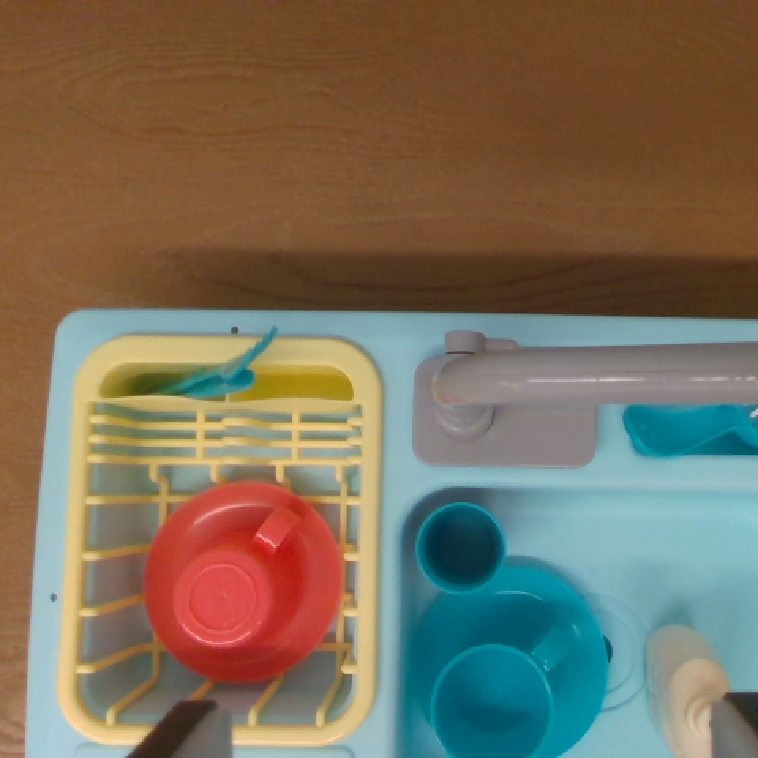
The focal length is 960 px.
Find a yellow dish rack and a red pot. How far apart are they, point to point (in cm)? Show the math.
Yellow dish rack: pixel (114, 474), depth ≈ 46.8 cm
Red pot: pixel (243, 581), depth ≈ 45.0 cm
Gap in the image plane ≈ 8.2 cm
Depth gap = 46.8 − 45.0 = 1.8 cm
Distance = √(gap in the image plane² + depth gap²) = √(8.2² + 1.8²) = 8.4 cm
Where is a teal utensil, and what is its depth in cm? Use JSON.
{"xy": [232, 375], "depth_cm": 42.2}
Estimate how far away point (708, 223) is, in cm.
56.6
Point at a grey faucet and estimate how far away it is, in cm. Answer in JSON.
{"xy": [659, 379], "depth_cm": 27.3}
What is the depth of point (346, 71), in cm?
57.7
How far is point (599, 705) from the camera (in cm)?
48.2
